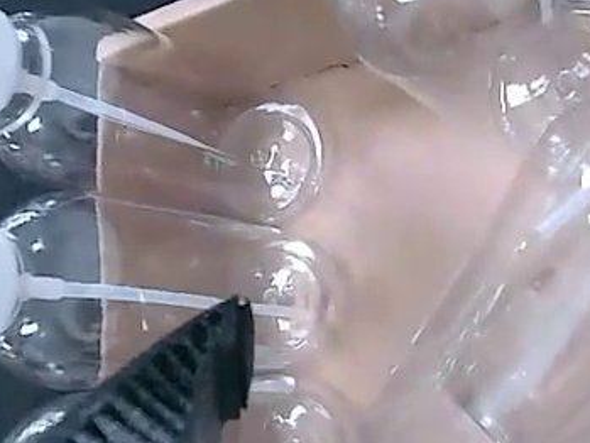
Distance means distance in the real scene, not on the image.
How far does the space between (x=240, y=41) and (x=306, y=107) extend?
0.034 metres

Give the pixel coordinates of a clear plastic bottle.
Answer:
[579, 283]

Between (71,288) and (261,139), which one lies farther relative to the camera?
(261,139)

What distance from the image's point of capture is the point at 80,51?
0.170 meters

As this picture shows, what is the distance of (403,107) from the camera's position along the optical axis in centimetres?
21.8

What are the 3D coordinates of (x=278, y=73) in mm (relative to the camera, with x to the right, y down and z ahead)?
(-5, -45, 233)

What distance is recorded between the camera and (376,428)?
0.690ft

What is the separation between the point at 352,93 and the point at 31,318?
0.388 feet

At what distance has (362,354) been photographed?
21.7 centimetres

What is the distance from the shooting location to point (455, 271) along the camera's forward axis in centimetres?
20.3

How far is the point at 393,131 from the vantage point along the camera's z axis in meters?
0.219

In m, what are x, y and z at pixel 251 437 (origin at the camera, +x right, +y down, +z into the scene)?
(-0.013, 0.064, 0.229)

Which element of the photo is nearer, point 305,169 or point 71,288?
point 71,288

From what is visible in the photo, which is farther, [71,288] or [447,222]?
[447,222]

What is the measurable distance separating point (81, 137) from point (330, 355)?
96 millimetres

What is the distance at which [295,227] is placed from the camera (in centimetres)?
23.4

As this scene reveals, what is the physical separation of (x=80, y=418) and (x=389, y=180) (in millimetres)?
132

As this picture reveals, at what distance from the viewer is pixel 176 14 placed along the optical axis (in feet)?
0.660
